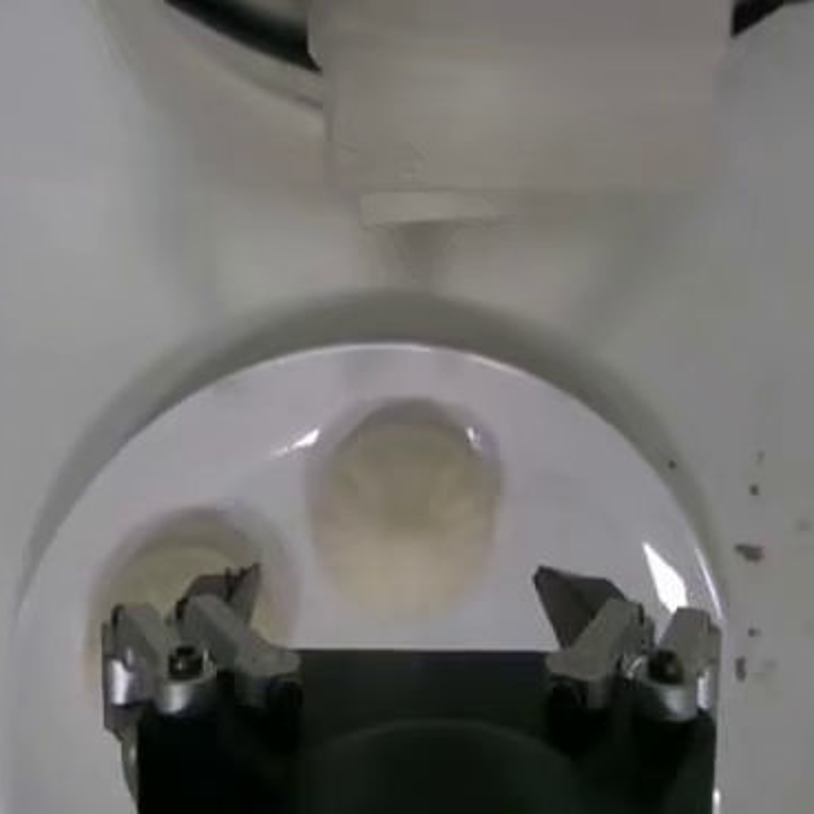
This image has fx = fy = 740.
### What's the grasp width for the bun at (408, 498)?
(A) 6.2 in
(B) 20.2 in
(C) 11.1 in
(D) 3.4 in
(D) 3.4 in

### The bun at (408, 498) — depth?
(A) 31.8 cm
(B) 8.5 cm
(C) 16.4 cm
(A) 31.8 cm

